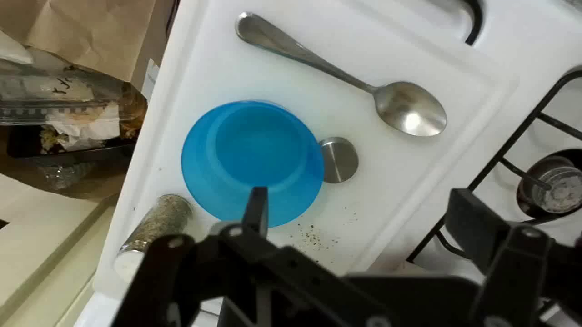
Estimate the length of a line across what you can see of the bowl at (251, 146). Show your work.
Real span ≈ 12.8 cm
Edges: (182, 152), (323, 172)
Span in the image = √((323 − 182)² + (172 − 152)²) = 142 px
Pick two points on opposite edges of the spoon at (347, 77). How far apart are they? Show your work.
Real span ≈ 19.2 cm
Edges: (236, 21), (445, 126)
Span in the image = √((445 − 236)² + (126 − 21)²) = 234 px
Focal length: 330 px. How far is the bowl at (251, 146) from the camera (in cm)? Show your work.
Depth = focal length × real span ÷ span in the image = 330 × 12.8 ÷ 142 = 29.7 cm
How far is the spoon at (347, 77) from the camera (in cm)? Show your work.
Depth = focal length × real span ÷ span in the image = 330 × 19.2 ÷ 234 = 27.1 cm
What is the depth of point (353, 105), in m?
0.301
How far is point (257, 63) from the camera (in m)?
0.286
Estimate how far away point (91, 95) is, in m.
0.526
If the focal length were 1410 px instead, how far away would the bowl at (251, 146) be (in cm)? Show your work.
Depth = focal length × real span ÷ span in the image = 1410 × 12.8 ÷ 142 = 127.1 cm
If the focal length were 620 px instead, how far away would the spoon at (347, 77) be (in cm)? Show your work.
Depth = focal length × real span ÷ span in the image = 620 × 19.2 ÷ 234 = 50.9 cm
